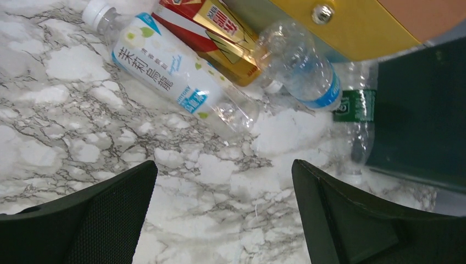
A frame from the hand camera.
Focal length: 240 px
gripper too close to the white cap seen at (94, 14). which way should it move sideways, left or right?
right
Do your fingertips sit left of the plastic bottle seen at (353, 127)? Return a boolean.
true
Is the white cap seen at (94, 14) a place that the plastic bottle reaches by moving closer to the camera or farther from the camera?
closer
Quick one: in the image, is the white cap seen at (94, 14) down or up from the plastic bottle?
up
